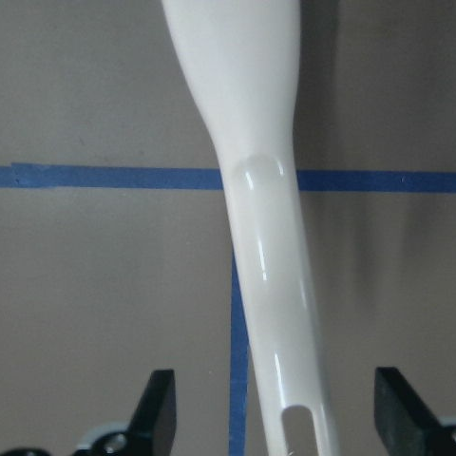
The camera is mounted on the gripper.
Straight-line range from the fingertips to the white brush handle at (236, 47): 11.6cm.
